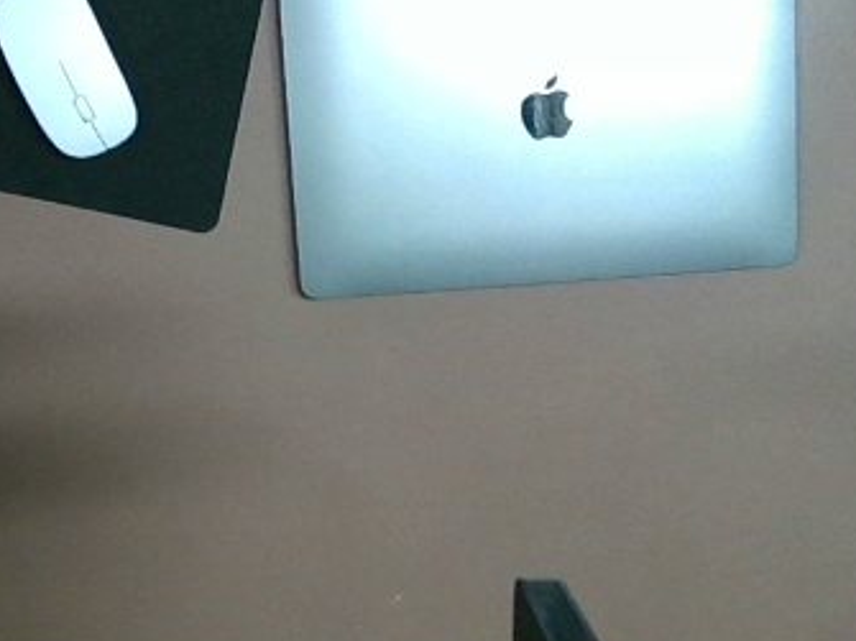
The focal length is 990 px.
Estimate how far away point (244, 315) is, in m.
0.607
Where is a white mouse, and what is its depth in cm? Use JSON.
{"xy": [52, 39], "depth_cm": 56.7}
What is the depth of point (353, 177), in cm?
59.1
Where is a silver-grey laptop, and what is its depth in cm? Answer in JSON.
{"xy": [545, 103], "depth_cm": 58.4}
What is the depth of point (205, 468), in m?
0.618
